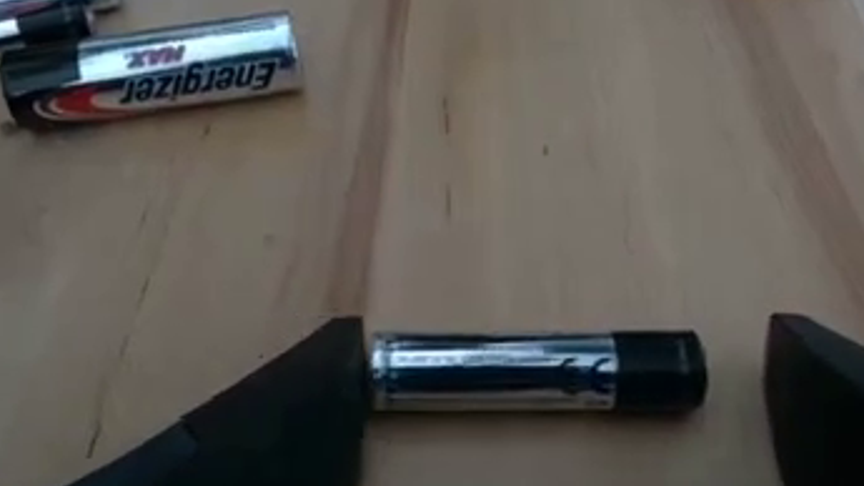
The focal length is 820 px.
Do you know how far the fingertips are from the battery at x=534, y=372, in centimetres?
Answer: About 0.5 cm.
